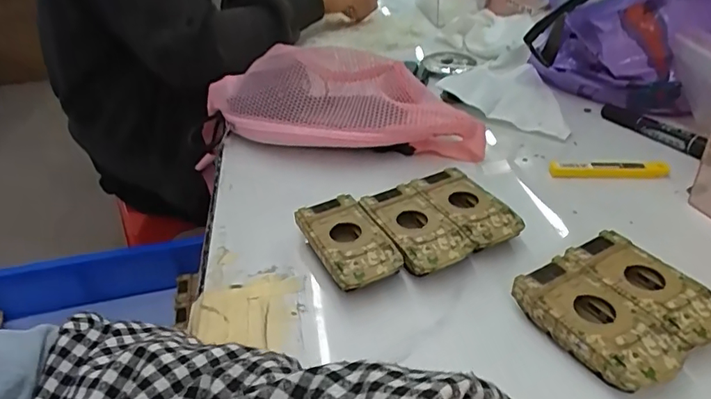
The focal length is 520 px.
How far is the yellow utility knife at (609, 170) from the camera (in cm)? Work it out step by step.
Edge pixels: (548, 169), (670, 169)
Actual size parallel to the image plane ≈ 11.3 cm
Size in pixels = 670 − 548 = 122 px
Depth = focal length × actual size ÷ size in pixels = 520 × 11.3 ÷ 122 = 48.2 cm
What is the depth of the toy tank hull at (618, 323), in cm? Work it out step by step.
Edge pixels: (530, 272), (668, 380)
Actual size parallel to the image plane ≈ 10.9 cm
Size in pixels = √((668 − 530)² + (380 − 272)²) = 175 px
Depth = focal length × actual size ÷ size in pixels = 520 × 10.9 ÷ 175 = 32.4 cm
